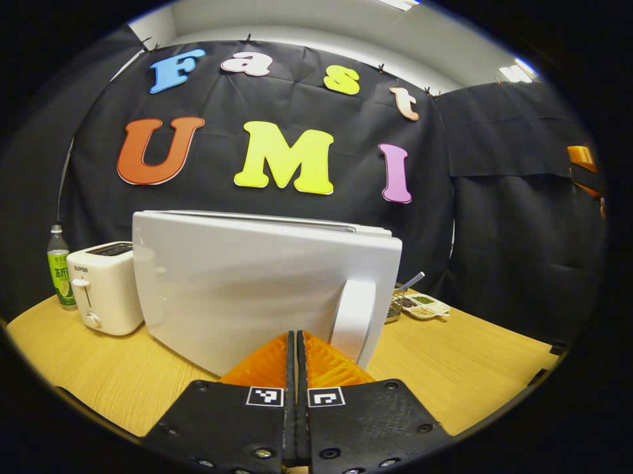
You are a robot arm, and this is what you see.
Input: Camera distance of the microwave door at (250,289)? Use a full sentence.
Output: The depth at the microwave door at (250,289) is 0.168 meters.
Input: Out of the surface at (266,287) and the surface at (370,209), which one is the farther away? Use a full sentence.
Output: In terms of distance to the camera, between the surface at (266,287) and the surface at (370,209) the larger belongs to the surface at (370,209).
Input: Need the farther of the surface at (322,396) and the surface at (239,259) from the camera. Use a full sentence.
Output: Of the surface at (322,396) and the surface at (239,259), the more remote from the camera is the surface at (239,259).
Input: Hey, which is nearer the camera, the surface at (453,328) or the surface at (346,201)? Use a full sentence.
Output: Of the two, the surface at (453,328) and the surface at (346,201), the one nearest the camera is the surface at (453,328).
